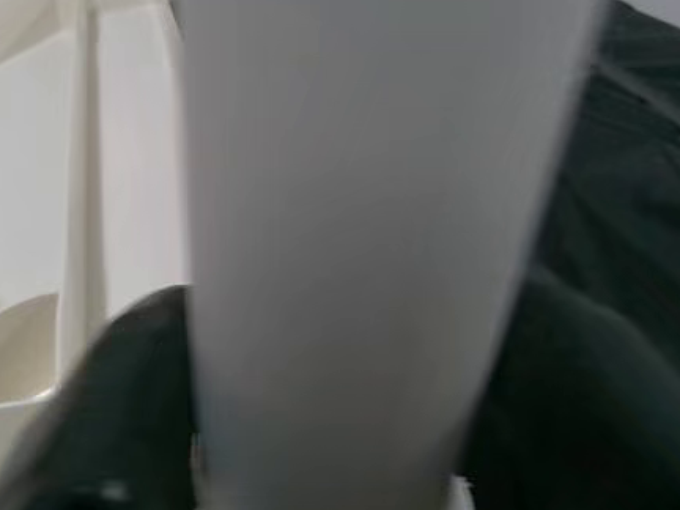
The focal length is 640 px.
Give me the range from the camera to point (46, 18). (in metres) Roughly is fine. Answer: 0.38 metres
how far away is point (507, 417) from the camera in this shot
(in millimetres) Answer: 67 millimetres
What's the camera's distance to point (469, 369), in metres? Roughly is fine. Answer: 0.06 metres
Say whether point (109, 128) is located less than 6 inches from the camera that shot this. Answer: No
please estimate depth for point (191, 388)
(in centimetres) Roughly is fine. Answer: 7 centimetres
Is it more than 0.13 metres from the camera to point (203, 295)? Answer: No
